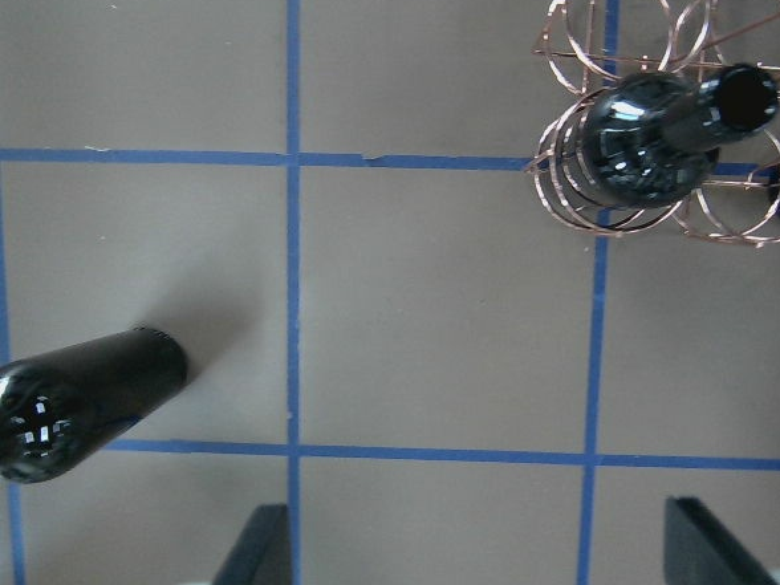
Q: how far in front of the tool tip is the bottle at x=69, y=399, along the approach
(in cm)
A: About 18.8 cm.
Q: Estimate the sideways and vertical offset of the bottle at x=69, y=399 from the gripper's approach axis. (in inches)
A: Go 8.5 in to the left and 0.9 in down.
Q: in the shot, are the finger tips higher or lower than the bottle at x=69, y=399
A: In the shot, the finger tips appear lower than the bottle at x=69, y=399.
